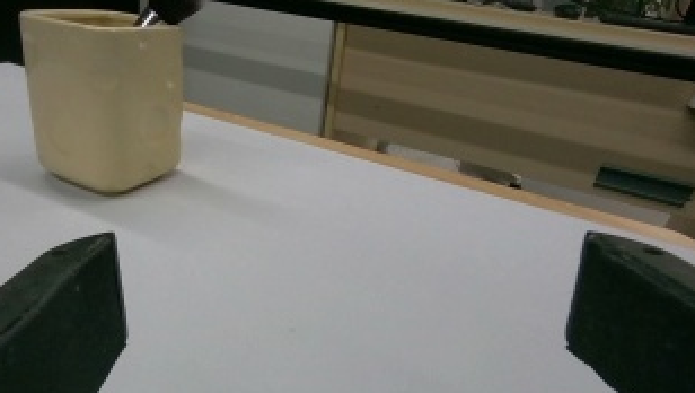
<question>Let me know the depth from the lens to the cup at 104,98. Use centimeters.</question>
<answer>That's 29.2 cm.</answer>
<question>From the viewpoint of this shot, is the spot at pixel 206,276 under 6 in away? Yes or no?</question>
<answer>No.</answer>
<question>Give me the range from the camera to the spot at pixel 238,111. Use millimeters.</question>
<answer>Around 1723 mm.</answer>
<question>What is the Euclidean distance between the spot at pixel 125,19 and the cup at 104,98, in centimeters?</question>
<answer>Roughly 9.1 cm.</answer>
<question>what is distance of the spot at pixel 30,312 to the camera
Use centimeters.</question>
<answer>Looks like 5.7 cm.</answer>
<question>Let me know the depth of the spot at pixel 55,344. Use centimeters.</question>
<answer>Its depth is about 6.2 cm.</answer>
